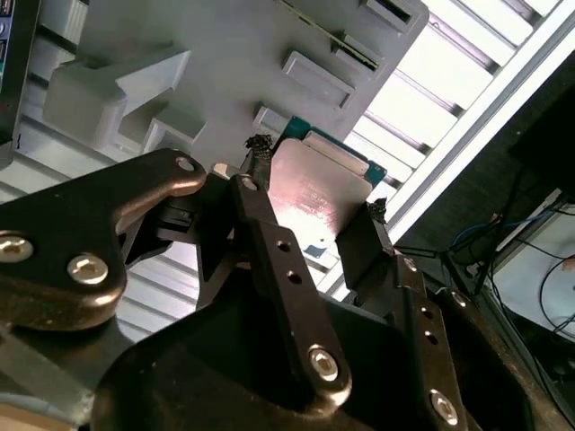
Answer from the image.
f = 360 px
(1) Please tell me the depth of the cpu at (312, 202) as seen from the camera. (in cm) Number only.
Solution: 14.7
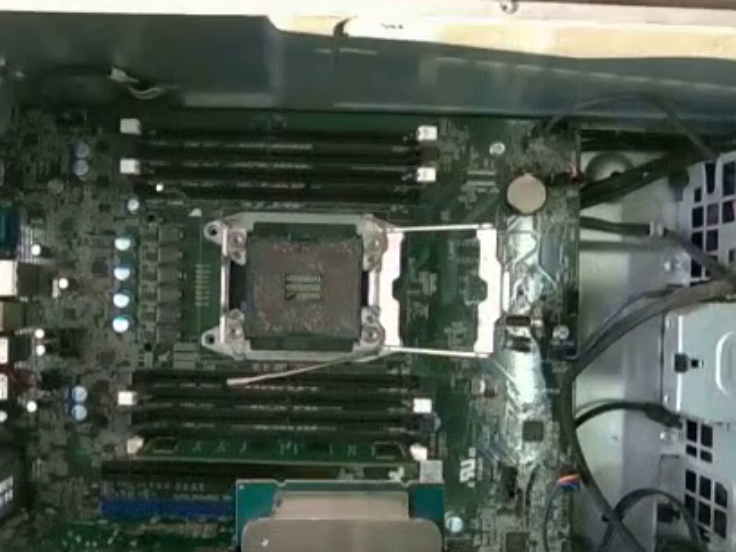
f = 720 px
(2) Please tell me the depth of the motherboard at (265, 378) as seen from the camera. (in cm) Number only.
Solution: 36.0
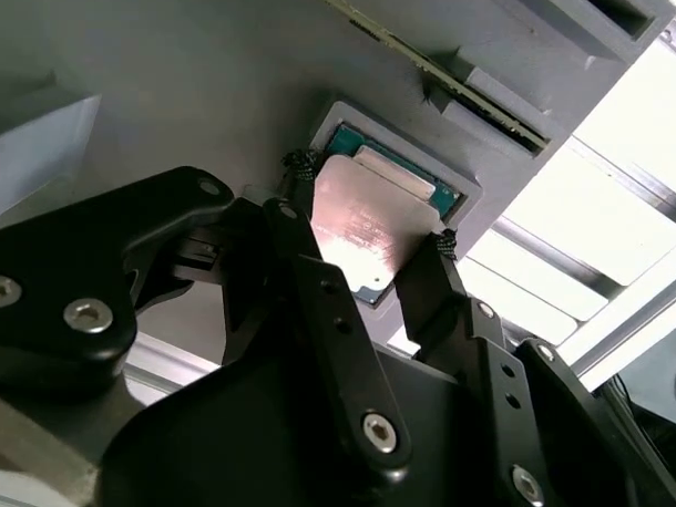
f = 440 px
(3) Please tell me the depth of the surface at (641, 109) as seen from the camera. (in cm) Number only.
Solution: 14.9
